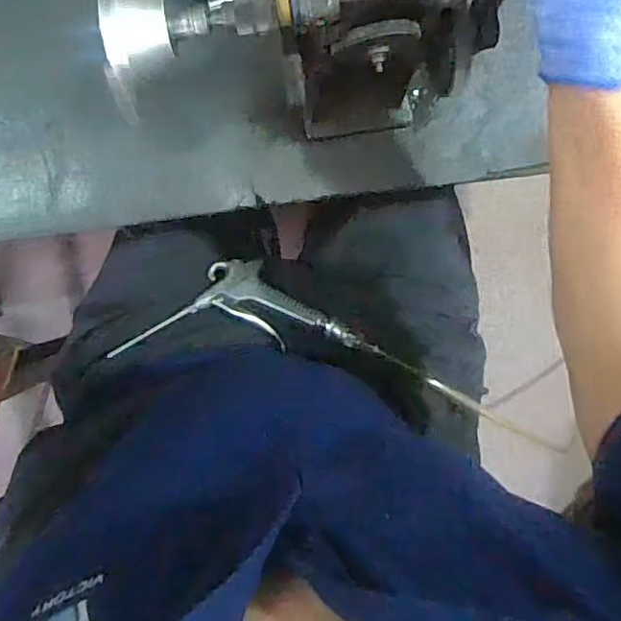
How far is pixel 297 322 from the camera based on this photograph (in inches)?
23.04

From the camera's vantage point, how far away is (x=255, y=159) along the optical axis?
45.4 cm

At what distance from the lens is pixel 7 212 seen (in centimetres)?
45.6

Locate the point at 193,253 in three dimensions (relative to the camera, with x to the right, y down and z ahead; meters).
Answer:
(-0.120, -0.062, 0.600)

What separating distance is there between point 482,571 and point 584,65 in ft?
0.797

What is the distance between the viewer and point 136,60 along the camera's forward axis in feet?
0.918

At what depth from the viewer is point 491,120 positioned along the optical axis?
18.23 inches

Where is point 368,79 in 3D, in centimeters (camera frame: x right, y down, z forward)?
(4.3, -17.9, 43.8)

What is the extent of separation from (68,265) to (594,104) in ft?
2.981

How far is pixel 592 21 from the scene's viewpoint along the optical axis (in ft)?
0.948

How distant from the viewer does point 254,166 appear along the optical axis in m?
0.455

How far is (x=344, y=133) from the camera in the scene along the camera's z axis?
0.456 m

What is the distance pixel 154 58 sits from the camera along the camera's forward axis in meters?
0.283

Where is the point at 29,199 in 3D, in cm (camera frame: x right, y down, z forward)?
(-22.3, -9.1, 45.5)

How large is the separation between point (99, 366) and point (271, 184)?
0.846 ft
